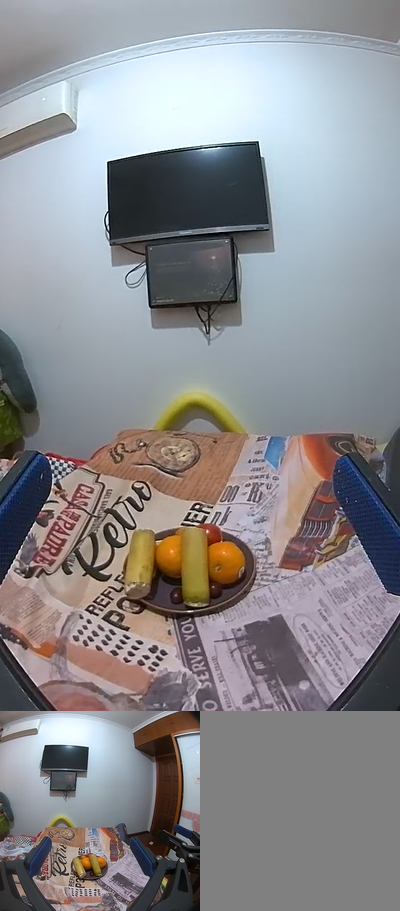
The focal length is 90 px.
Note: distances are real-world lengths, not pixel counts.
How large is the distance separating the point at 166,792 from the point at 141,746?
1.130 meters

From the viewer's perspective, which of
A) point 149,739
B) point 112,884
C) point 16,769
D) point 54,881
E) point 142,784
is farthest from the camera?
point 142,784

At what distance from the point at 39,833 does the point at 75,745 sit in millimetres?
1421

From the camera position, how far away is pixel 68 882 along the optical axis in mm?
311

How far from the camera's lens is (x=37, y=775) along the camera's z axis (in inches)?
45.36

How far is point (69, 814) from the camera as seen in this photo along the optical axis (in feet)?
4.831

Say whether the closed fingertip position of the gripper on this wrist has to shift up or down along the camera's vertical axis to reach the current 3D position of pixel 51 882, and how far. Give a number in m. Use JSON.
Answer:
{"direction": "down", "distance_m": 0.272}

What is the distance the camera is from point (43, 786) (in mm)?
1228

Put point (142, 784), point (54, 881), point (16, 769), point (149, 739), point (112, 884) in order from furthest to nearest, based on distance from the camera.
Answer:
point (142, 784) > point (149, 739) > point (16, 769) > point (112, 884) > point (54, 881)

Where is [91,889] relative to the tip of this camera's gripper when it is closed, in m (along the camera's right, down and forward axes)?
(-0.014, 0.296, 0.162)

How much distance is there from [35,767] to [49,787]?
0.444 meters

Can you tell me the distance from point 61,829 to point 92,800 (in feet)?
2.981

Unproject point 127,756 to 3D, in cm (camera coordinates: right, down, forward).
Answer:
(57.4, -109.2, 164.0)

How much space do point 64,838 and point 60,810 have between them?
861 millimetres

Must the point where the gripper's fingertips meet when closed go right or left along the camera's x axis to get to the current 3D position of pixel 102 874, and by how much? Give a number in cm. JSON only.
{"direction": "right", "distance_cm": 3.0}

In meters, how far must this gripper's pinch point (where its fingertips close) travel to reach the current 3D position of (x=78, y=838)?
0.621

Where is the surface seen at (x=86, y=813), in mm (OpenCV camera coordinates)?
(-229, 40, 1570)

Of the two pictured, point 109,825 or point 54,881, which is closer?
point 54,881

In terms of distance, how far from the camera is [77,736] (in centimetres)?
123.0

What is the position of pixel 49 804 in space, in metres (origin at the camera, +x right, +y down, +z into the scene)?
(-0.779, -0.106, 1.317)

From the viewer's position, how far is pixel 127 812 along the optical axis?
1891 mm

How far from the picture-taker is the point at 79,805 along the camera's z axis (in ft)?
4.923

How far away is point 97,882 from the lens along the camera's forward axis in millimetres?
339

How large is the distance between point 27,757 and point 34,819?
104.9 centimetres

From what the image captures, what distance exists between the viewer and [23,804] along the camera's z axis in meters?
1.136

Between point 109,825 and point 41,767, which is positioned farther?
point 109,825

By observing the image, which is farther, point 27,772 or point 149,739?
point 149,739
